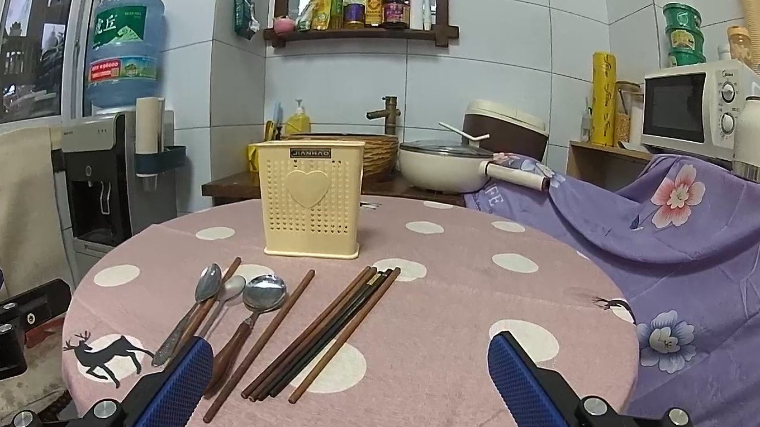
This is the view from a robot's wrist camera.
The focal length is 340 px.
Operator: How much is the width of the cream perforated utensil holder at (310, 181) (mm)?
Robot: 132 mm
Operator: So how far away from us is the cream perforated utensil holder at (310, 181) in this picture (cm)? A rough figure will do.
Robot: 43 cm
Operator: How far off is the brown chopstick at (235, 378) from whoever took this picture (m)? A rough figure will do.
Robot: 0.23 m
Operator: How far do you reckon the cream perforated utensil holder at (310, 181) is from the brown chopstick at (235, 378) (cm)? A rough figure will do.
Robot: 27 cm
